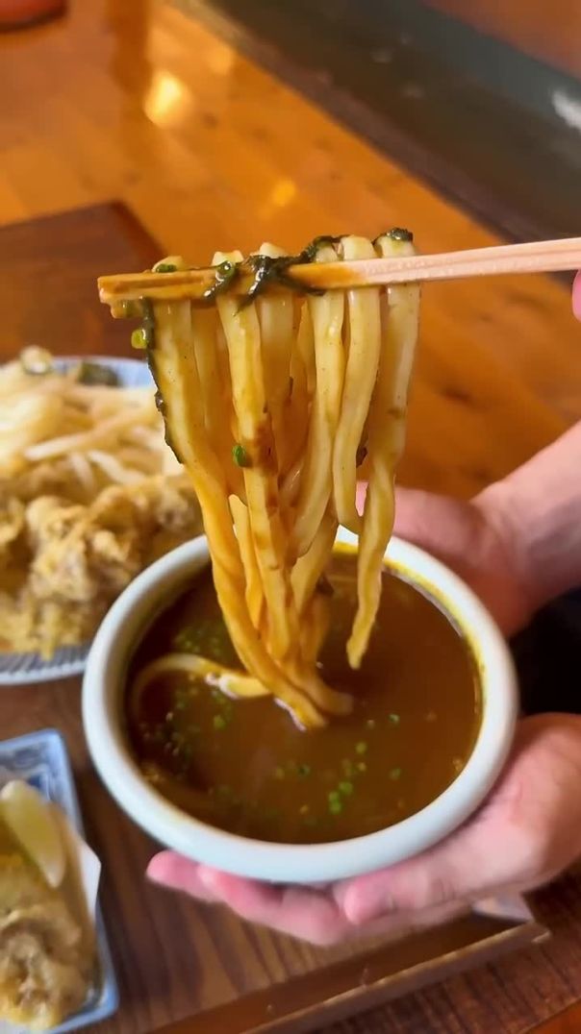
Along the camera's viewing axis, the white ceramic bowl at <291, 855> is 43.9 cm out.
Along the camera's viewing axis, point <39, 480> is 59.1 cm out.
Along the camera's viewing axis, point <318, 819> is 45.9 cm out.
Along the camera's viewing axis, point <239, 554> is 47.3 cm out.
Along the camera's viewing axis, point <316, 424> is 44.4 cm out.
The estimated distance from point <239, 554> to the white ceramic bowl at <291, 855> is 9.2 cm.
